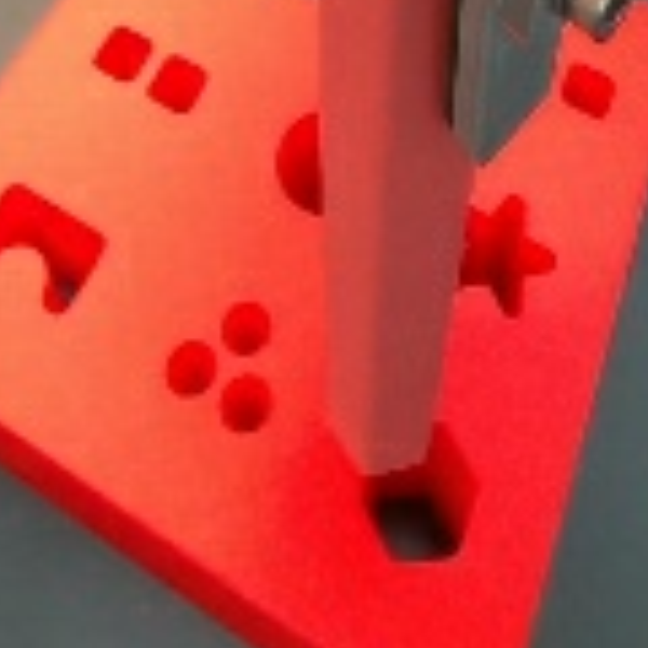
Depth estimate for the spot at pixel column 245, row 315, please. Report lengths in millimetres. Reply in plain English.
The estimated depth of the spot at pixel column 245, row 315 from the camera is 286 mm.
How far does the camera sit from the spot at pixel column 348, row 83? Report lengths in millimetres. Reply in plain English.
The spot at pixel column 348, row 83 has a depth from the camera of 153 mm.
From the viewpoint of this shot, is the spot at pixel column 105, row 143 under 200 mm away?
no
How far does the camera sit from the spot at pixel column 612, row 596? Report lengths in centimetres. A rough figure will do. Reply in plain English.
From where the picture was taken, the spot at pixel column 612, row 596 is about 30 cm away.
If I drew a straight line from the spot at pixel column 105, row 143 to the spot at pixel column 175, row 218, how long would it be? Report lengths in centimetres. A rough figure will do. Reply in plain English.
Going straight from the spot at pixel column 105, row 143 to the spot at pixel column 175, row 218 covers 4 cm.
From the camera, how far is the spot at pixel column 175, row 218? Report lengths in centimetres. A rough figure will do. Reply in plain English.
The estimated depth of the spot at pixel column 175, row 218 from the camera is 29 cm.
